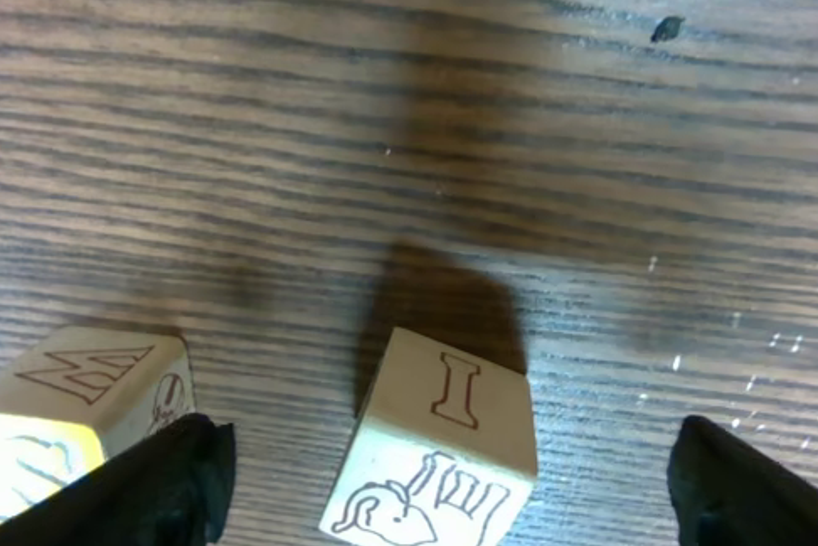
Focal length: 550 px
If the image gets a direction arrow showing which way the gripper must move to reach the pale yellow cube located at [98, 386], does it point right or left?
Answer: left
If the pale yellow cube located at [98, 386] slid steadily leftward across the picture while the white cube located at [438, 474] stayed put, would their side-to-side gap shrink at first?
Answer: no
If you convert top-origin pixel y to y-up coordinates using y' = height - y, which has the smaller y', the pale yellow cube located at [98, 386] or the white cube located at [438, 474]?
Answer: the white cube
